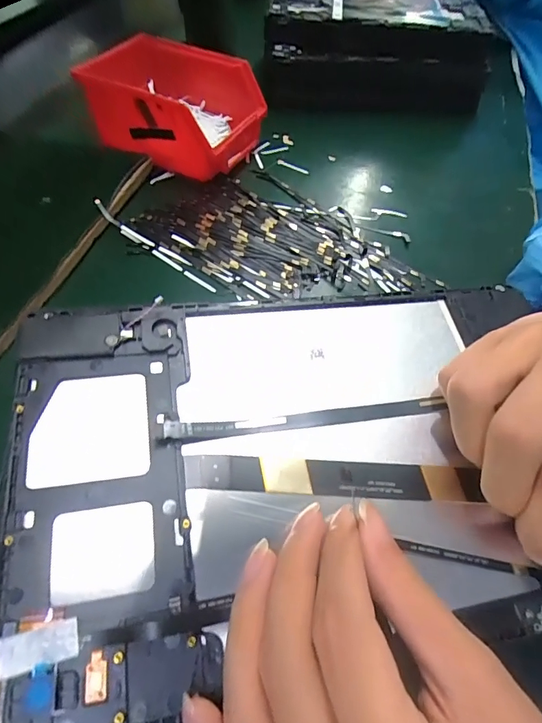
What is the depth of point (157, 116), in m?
0.365
